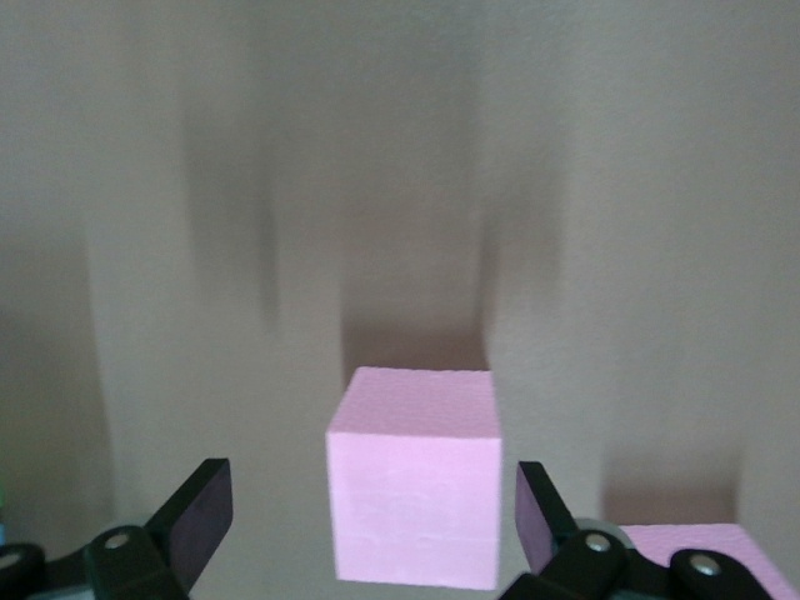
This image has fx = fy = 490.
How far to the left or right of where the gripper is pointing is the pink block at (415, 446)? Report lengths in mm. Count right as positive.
14
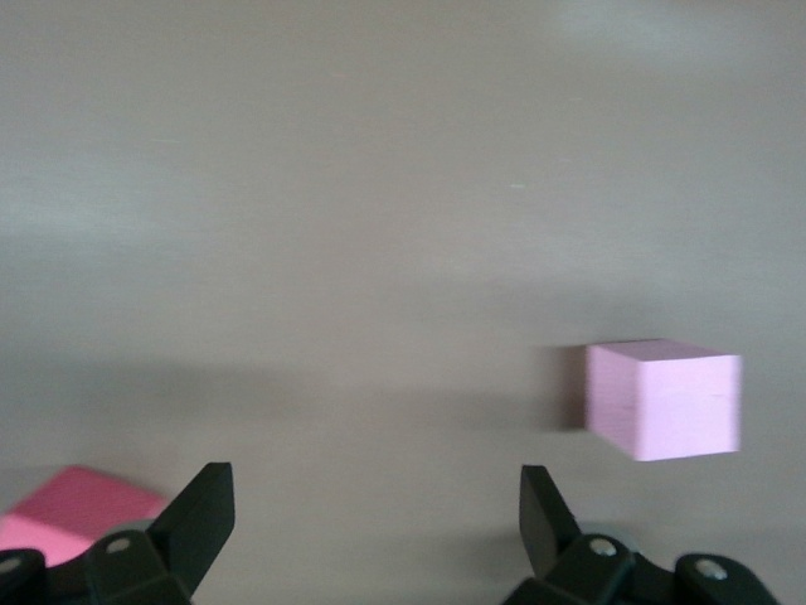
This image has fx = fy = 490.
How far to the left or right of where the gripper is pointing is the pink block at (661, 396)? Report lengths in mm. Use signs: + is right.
160
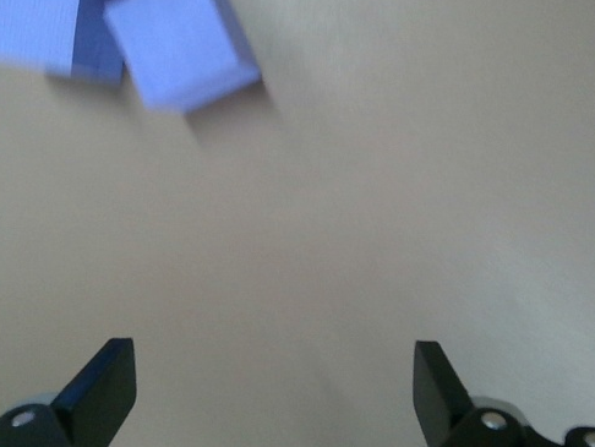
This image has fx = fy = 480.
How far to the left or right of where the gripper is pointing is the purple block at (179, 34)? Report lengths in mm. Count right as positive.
-58
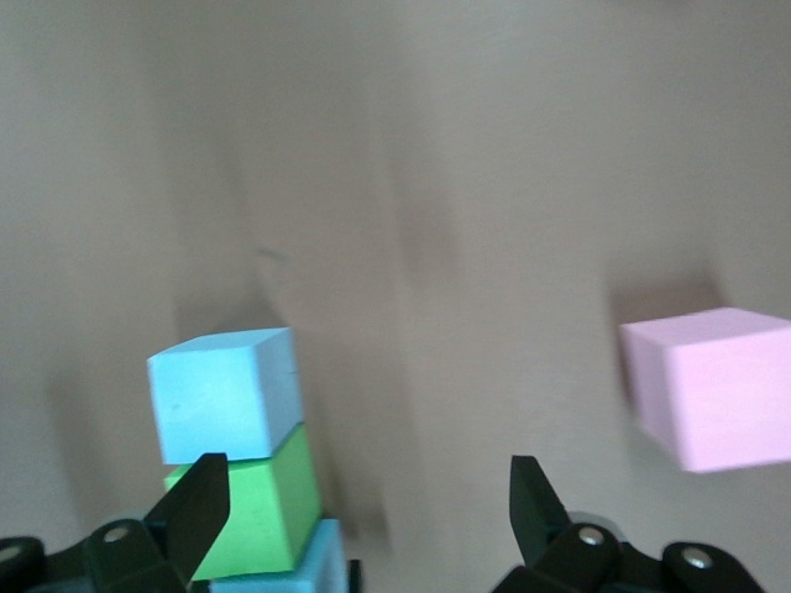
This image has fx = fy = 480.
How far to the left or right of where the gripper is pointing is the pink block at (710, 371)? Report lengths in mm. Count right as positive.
154
